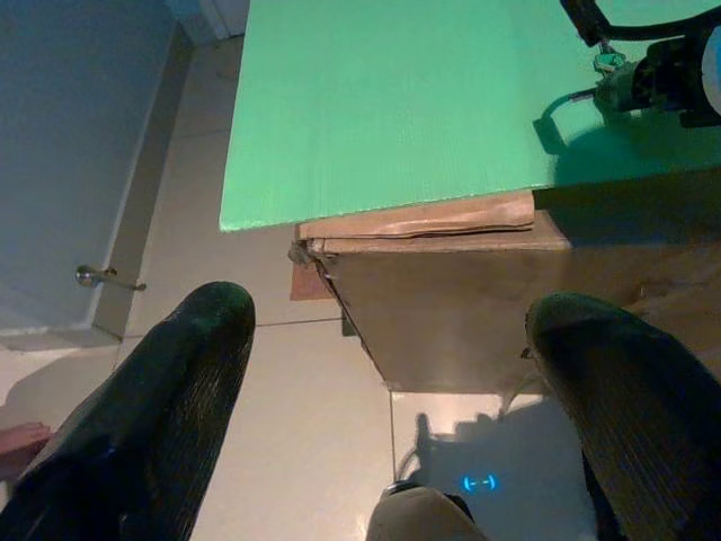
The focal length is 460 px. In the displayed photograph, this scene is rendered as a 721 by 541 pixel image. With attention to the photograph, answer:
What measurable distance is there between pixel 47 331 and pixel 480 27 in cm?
86.6

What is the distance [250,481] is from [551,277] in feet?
2.107

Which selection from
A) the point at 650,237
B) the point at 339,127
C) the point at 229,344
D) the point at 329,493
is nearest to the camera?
the point at 229,344

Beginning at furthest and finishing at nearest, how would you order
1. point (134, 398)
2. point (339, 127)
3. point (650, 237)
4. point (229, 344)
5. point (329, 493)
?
point (329, 493)
point (339, 127)
point (650, 237)
point (229, 344)
point (134, 398)

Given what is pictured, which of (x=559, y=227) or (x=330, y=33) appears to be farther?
(x=330, y=33)

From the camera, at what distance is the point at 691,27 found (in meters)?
0.225

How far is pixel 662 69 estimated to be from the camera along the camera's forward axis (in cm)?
24.8

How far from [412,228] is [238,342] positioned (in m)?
0.234

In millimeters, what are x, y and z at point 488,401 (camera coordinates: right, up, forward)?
(207, -216, 761)

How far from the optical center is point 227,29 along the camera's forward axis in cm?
126.3

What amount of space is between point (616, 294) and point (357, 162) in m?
0.227

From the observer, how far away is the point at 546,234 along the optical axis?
0.305m

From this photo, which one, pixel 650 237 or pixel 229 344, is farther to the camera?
pixel 650 237

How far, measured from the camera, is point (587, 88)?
337mm

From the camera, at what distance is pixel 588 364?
0.260ft

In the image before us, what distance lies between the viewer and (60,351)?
0.923m

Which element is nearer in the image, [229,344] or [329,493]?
[229,344]

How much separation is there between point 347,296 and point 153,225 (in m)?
0.794

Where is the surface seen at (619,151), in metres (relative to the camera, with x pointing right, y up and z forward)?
(0.173, 0.081, 0.308)

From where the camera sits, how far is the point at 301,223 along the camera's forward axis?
329 millimetres

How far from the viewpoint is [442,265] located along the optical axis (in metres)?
0.330

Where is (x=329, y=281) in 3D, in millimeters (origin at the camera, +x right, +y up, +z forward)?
(-27, -8, 369)

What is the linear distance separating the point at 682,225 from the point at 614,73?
0.112m
